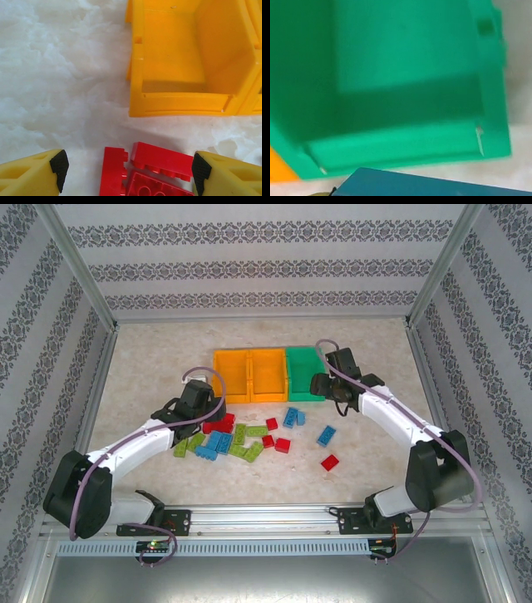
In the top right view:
Seen from the camera, which is farther off, the spot at pixel (x=301, y=136) or the spot at pixel (x=369, y=86)?

spot at pixel (x=369, y=86)

Seen from the camera, which is farther off, the green bin at (x=401, y=142) or the spot at pixel (x=341, y=67)?

spot at pixel (x=341, y=67)

distance from the spot at pixel (x=460, y=166) to the green bin at (x=401, y=142) in centimetres? Leave out the unit.

5.4

The spot at pixel (x=341, y=67) to the spot at pixel (x=285, y=26), how far in centimetres? Leave out the unit.

5.3

